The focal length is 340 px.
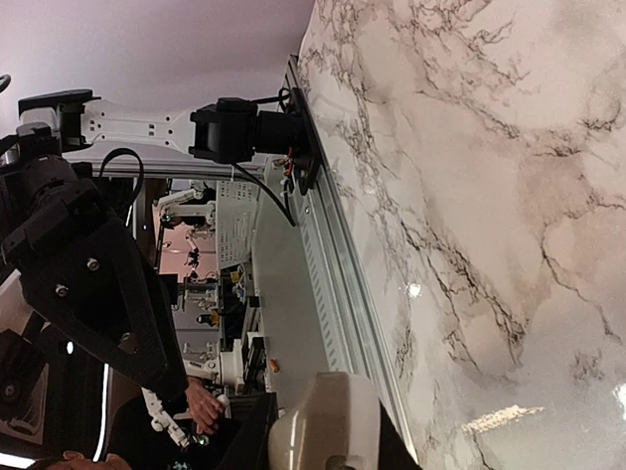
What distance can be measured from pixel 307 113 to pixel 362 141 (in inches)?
7.77

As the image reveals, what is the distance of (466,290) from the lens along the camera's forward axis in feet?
0.564

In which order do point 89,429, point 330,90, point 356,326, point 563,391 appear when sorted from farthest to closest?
1. point 89,429
2. point 330,90
3. point 356,326
4. point 563,391

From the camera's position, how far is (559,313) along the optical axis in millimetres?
114

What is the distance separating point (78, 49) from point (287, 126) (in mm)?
445

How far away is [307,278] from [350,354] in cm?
15.5

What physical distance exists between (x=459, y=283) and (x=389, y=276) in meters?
0.078

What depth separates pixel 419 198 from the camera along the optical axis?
21.7 centimetres

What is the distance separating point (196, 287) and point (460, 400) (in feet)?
10.850

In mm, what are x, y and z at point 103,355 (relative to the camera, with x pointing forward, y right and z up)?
(125, -92, -53)

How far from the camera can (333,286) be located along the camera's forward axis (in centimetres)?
35.8

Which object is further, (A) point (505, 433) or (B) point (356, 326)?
(B) point (356, 326)

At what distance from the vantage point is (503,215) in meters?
0.149

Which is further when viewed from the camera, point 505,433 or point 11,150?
point 11,150

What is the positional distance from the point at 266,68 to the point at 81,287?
57.7 cm

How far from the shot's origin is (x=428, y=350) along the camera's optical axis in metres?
0.200

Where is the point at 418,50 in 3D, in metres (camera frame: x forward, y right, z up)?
(0.212, 0.076, 0.131)

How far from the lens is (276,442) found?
6.4 centimetres

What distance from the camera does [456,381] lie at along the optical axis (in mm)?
172

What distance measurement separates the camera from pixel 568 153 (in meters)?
0.111

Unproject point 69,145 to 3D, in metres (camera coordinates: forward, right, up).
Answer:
(0.411, -0.365, 0.133)

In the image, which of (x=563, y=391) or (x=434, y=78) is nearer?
(x=563, y=391)

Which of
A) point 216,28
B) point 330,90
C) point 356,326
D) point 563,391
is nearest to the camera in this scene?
point 563,391
